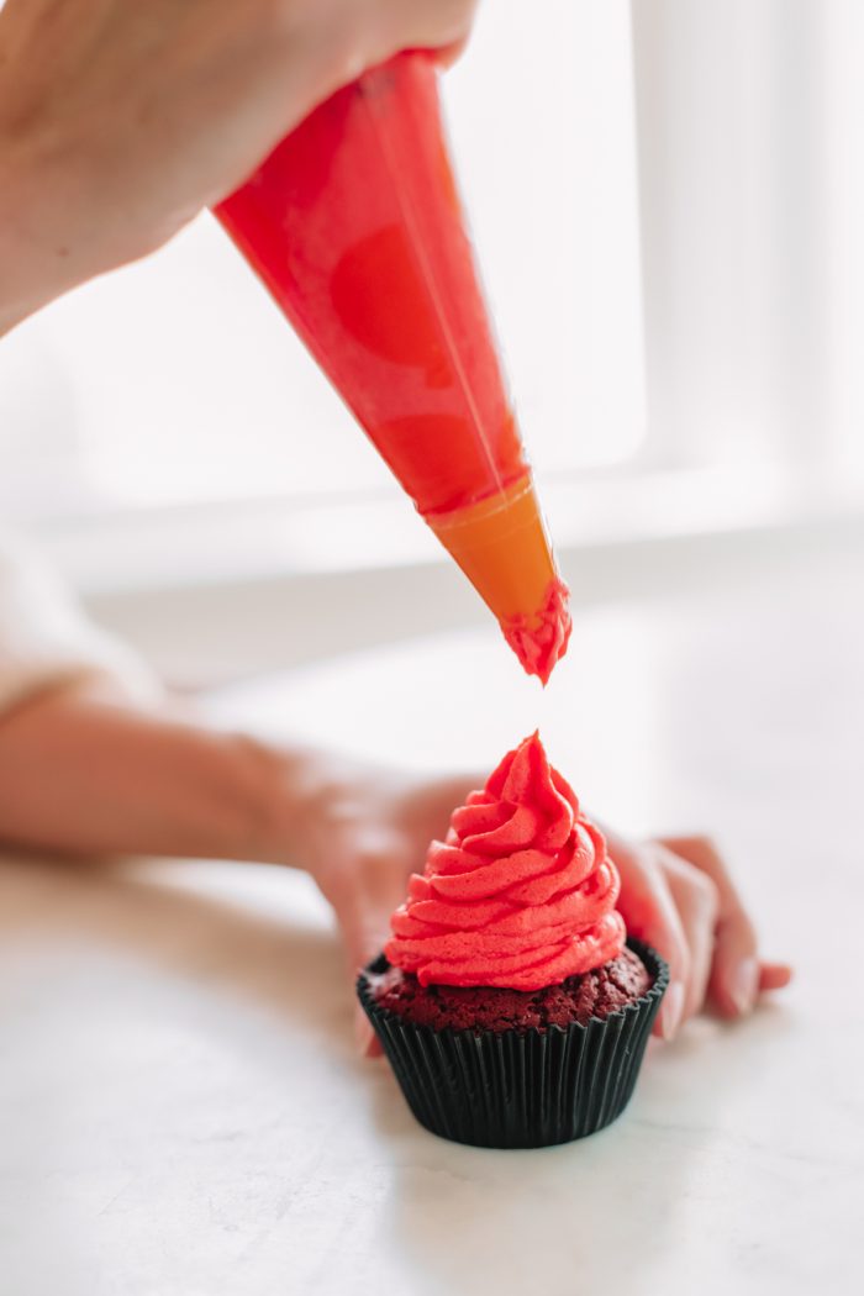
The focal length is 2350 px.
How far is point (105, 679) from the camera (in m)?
0.804
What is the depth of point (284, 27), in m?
0.404
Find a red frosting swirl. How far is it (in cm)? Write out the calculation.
Position in the image: (512, 886)
Endpoints: (447, 983), (574, 796)
Apparent size = √((574 − 447)² + (983 − 796)²) = 226 px
True size ≈ 5.4 cm
Distance = focal length × true size / apparent size = 2350 × 5.4 / 226 = 56.2 cm
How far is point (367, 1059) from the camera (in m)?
0.581
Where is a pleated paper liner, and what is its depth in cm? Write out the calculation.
Position in the image: (519, 1070)
Endpoints: (396, 1079), (639, 1063)
Apparent size = √((639 − 396)² + (1079 − 1063)²) = 244 px
True size ≈ 5.6 cm
Distance = focal length × true size / apparent size = 2350 × 5.6 / 244 = 53.9 cm
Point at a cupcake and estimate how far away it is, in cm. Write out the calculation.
Position in the image: (514, 970)
Endpoints: (509, 1146), (528, 737)
Apparent size = √((528 − 509)² + (1146 − 737)²) = 409 px
True size ≈ 9.7 cm
Distance = focal length × true size / apparent size = 2350 × 9.7 / 409 = 55.7 cm
